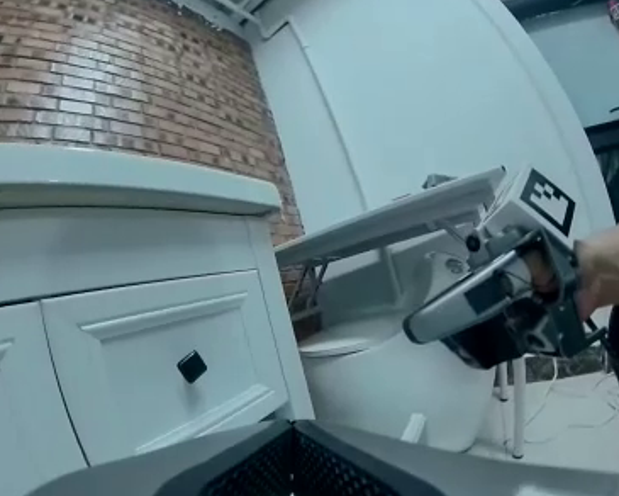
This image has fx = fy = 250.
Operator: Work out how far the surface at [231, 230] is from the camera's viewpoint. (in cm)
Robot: Its depth is about 38.2 cm.
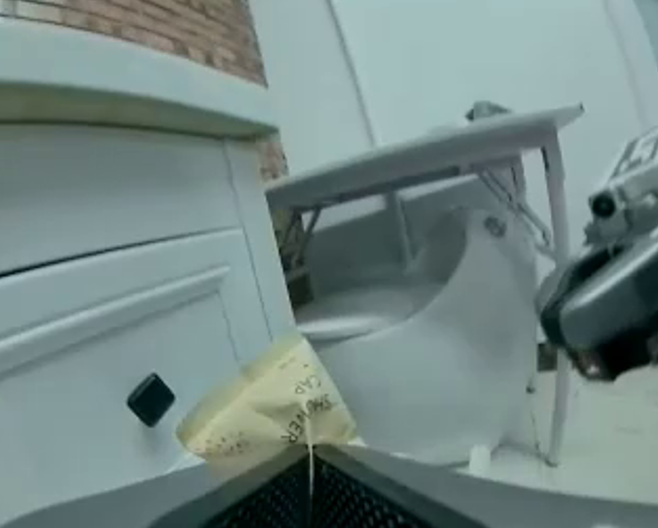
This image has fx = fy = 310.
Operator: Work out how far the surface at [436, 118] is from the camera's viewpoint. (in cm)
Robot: Its depth is about 100.5 cm.
